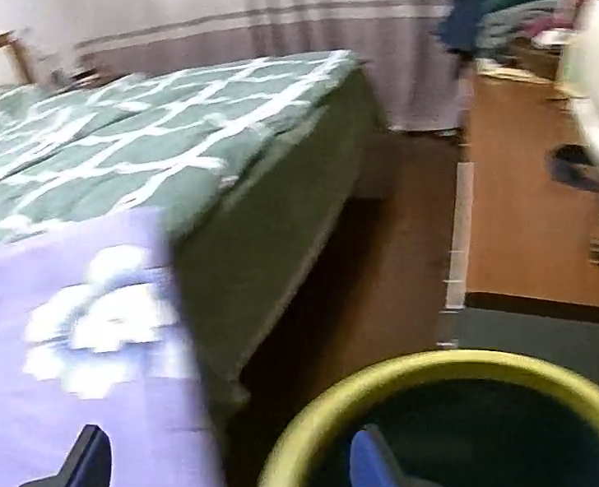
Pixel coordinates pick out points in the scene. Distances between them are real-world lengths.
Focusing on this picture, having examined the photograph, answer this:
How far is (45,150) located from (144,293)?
1.298 metres

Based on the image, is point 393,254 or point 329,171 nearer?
point 329,171

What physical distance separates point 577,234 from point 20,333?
715 millimetres

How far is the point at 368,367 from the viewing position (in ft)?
4.394

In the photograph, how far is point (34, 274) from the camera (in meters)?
0.353

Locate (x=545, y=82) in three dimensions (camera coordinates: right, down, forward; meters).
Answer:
(0.839, -0.560, 1.513)

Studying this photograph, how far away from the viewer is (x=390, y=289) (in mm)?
1641

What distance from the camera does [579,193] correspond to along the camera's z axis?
78.7cm

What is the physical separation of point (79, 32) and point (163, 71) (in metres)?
0.749

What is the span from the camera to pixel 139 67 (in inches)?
124.44

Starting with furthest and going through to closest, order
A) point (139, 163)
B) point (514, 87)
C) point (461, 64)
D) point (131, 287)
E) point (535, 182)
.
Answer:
point (461, 64) > point (514, 87) > point (139, 163) > point (535, 182) > point (131, 287)

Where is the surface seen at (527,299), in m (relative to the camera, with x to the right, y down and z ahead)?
(0.278, 0.060, 0.566)

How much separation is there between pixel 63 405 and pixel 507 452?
0.294 m

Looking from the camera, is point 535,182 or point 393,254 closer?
point 535,182

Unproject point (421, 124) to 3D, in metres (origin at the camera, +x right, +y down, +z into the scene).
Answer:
(0.704, -0.684, 2.785)

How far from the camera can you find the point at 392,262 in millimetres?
1777

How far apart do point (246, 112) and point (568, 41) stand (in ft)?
3.801

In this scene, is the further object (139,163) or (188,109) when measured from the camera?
(188,109)

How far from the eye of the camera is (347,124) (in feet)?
5.786

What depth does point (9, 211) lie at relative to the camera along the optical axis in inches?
38.71

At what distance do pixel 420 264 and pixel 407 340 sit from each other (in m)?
0.406

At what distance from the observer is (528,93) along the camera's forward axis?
140.2cm

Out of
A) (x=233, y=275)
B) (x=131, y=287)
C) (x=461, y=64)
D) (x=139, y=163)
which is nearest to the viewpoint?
(x=131, y=287)
